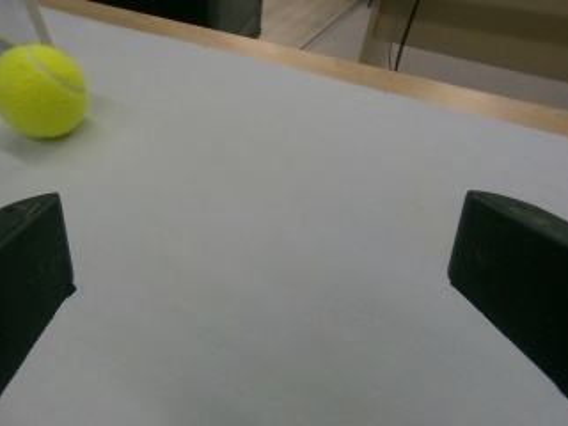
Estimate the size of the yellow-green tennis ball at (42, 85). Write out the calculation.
Physical span: about 6.3 cm
Opposite edges: (7, 122), (69, 59)
Span in pixels = sqrt((69 - 7)^2 + (122 - 59)^2) = 88 px
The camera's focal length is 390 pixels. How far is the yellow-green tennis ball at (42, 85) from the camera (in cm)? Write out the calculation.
Distance from the camera = focal length * physical span / span in pixels = 390 * 6.3 / 88 = 27.9 cm
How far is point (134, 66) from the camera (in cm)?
39.8
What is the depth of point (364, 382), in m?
0.17
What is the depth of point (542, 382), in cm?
17.2
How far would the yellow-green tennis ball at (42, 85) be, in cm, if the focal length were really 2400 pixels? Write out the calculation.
Distance from the camera = focal length * physical span / span in pixels = 2400 * 6.3 / 88 = 171.8 cm
